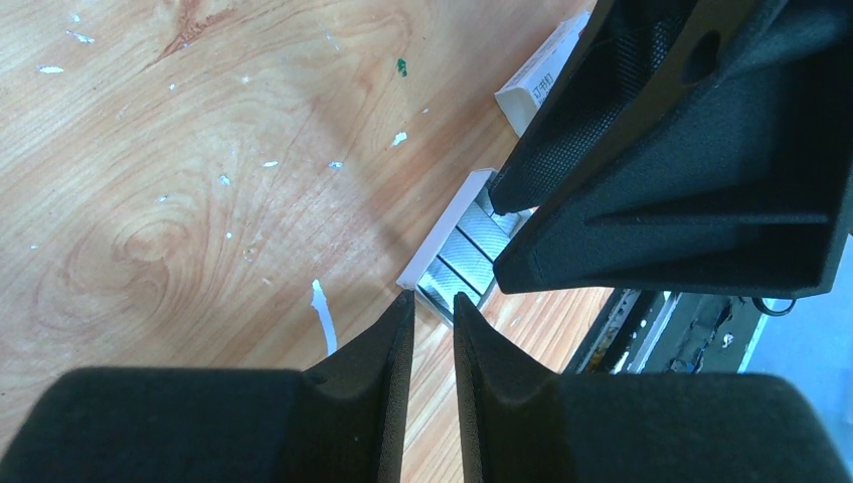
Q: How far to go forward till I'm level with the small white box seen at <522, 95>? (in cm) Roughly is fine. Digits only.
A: 7
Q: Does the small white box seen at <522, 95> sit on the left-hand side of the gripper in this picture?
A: nope
